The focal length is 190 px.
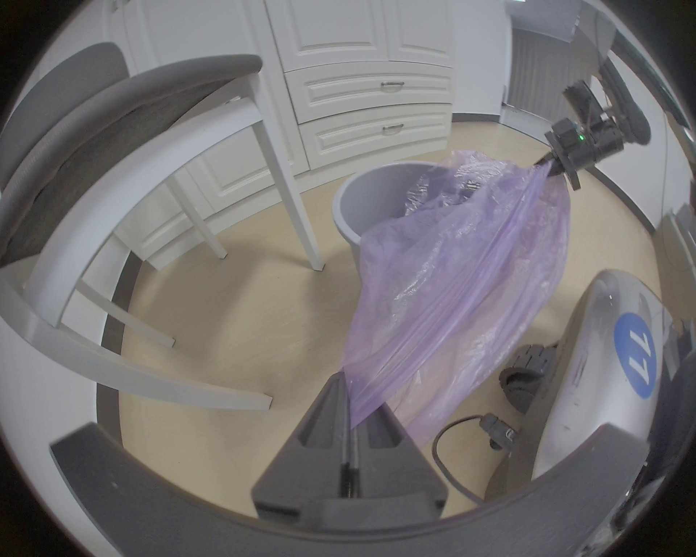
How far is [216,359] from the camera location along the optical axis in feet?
1.210

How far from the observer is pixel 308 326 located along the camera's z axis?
0.391m

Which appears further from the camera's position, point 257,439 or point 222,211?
point 222,211

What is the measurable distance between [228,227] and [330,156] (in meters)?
0.501

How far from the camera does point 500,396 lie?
9.79 inches

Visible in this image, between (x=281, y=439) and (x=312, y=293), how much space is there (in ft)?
1.028

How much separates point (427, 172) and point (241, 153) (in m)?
0.597

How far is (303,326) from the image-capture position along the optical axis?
0.394 m

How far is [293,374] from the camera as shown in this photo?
0.337m

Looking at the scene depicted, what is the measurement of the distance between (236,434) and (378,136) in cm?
106.2

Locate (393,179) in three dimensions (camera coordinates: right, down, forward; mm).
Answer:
(77, -170, 291)

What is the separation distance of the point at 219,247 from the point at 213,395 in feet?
1.694

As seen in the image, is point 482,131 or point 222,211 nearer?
point 222,211

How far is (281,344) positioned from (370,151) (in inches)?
31.83

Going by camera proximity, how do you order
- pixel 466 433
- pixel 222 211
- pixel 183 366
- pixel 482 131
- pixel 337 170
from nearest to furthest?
pixel 466 433
pixel 183 366
pixel 222 211
pixel 337 170
pixel 482 131

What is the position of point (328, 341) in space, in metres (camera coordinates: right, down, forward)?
(-0.038, 0.125, 0.368)

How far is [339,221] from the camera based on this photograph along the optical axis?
20.3cm

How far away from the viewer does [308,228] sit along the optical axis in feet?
1.235

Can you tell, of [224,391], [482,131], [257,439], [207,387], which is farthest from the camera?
[482,131]

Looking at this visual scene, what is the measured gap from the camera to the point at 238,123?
0.537ft

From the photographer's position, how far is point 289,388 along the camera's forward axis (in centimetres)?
32.2

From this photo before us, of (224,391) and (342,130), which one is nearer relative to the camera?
(224,391)

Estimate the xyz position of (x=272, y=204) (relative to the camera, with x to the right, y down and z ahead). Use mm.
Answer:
(-311, -308, 708)
